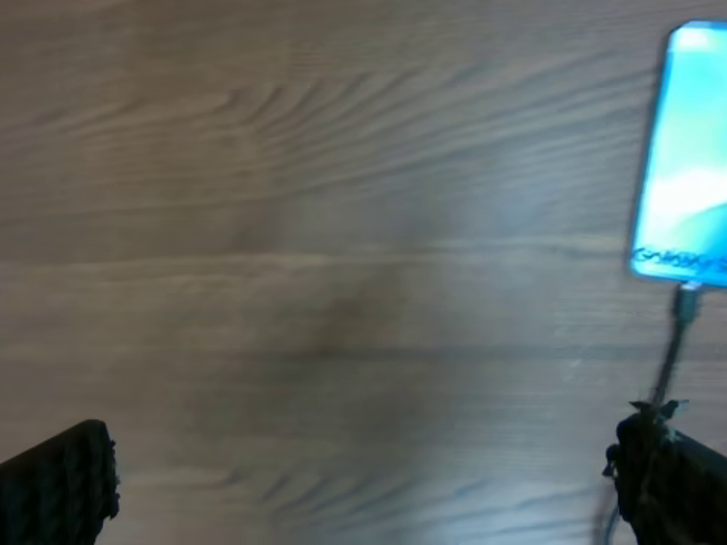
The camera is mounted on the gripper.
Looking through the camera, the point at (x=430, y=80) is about 338 millimeters away.
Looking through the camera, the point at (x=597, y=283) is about 322 millimeters away.
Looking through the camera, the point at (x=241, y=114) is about 361 millimeters away.
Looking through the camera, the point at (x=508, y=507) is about 334 millimeters away.
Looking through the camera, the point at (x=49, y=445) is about 77 millimeters away.
